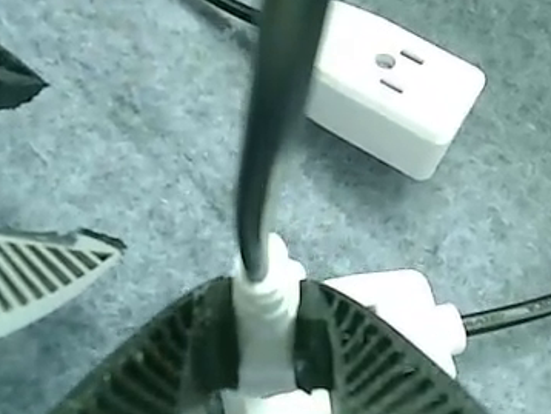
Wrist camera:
[request] Need depth of the point at (x=217, y=310) from the camera. Measure in centimetres. Return JSON.
[reply] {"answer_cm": 11.5}
[request] Need to know if the point at (x=222, y=354) is further from the camera than the point at (x=390, y=166). Return JSON.
[reply] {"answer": false}
[request] For the log: distance between the point at (x=140, y=40) and the point at (x=428, y=194) in centimetres? Return JSON.
[reply] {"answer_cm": 9.3}
[request] At what distance from the camera does the point at (x=424, y=28) appear in centimetres? Return JSON.
[reply] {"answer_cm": 21.3}
[request] If I'm looking through this camera, how far away is the point at (x=140, y=40) in centimetres? Return JSON.
[reply] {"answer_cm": 20.0}
